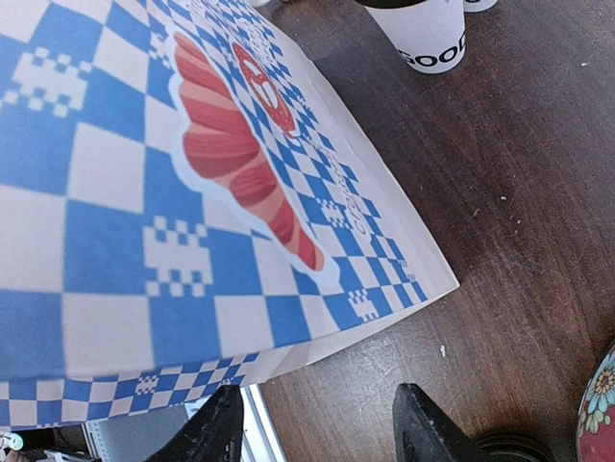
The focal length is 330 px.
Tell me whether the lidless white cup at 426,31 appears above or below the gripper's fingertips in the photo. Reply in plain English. The lidless white cup at 426,31 appears above the gripper's fingertips in the photo.
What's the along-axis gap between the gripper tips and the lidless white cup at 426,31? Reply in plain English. For the fingertips to be even with the lidless white cup at 426,31, the arm must advance 7.0 in.
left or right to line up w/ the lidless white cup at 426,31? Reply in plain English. Relative to my fingers, the lidless white cup at 426,31 is on my right.
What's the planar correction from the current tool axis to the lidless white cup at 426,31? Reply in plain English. Aligning the claw with the lidless white cup at 426,31 in the gripper's own frame takes 3.2 in right and 5.5 in up.
